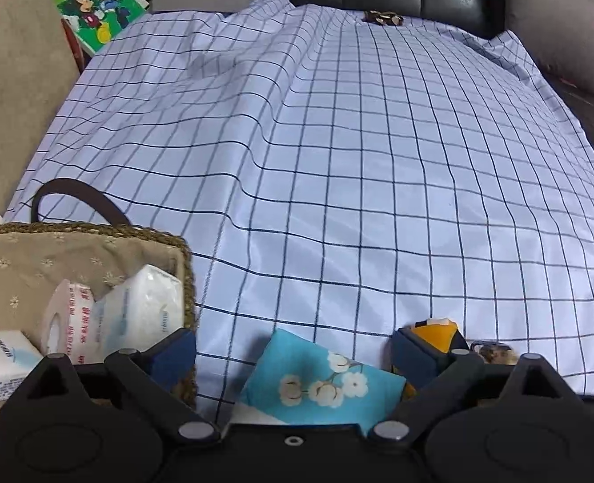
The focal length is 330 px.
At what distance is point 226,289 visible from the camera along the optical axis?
26.6cm

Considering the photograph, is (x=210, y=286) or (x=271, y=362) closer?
(x=271, y=362)

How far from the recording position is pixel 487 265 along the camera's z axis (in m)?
0.280

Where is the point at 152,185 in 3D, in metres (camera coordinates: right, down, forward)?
(-0.140, -0.055, 0.298)

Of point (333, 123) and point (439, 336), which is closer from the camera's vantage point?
point (439, 336)

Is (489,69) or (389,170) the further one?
(489,69)

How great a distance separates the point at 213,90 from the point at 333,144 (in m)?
0.168

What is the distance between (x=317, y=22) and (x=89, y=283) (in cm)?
58.0

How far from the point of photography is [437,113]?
39.4 cm

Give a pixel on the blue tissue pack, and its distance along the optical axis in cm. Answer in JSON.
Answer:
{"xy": [323, 383], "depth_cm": 19.8}

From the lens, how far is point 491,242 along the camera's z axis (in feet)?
0.951

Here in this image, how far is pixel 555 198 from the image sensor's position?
317mm

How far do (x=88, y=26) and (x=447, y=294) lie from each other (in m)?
0.776

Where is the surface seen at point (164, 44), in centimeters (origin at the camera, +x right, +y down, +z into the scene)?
(-23.8, -35.7, 48.9)

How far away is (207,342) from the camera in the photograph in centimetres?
25.0

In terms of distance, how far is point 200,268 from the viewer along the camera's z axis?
0.256 meters

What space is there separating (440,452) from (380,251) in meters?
0.250

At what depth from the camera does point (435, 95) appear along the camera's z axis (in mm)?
422
